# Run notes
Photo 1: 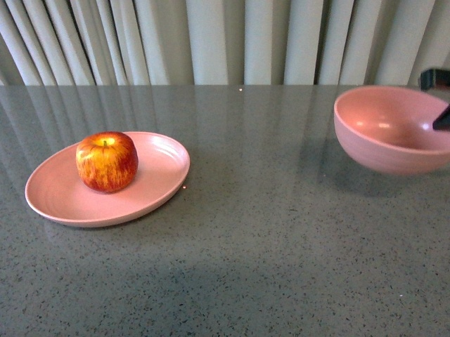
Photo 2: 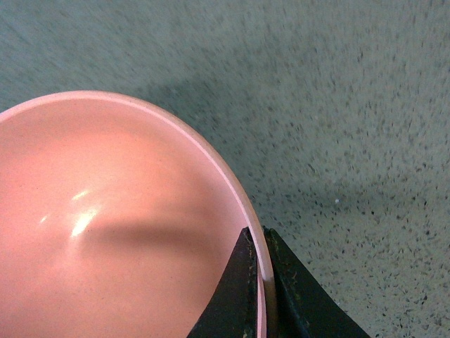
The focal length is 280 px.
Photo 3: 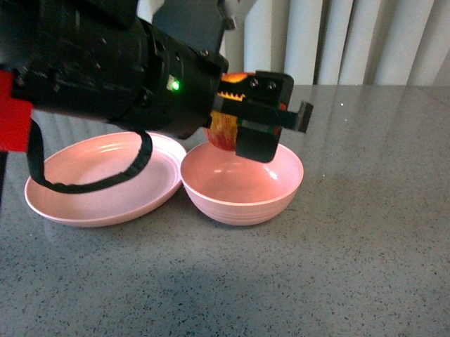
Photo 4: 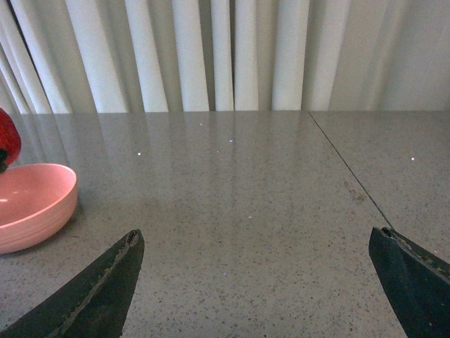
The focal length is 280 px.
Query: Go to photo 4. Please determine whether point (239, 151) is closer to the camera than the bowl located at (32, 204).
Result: no
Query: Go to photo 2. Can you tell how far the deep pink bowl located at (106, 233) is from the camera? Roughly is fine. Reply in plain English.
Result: Roughly 141mm.
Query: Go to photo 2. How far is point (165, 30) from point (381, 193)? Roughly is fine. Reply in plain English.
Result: Best guess: 219mm.
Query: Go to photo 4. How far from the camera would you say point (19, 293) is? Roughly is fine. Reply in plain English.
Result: Estimated at 266mm.
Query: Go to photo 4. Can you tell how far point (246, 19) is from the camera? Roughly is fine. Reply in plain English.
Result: 587mm from the camera.
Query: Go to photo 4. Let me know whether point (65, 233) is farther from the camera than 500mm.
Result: no
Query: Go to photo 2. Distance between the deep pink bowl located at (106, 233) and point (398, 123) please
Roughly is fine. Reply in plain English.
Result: About 194mm.
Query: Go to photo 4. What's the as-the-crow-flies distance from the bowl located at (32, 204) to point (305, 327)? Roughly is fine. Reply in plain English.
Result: Best guess: 364mm.
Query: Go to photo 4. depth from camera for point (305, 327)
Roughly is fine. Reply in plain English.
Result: Point (305, 327) sits about 232mm away.
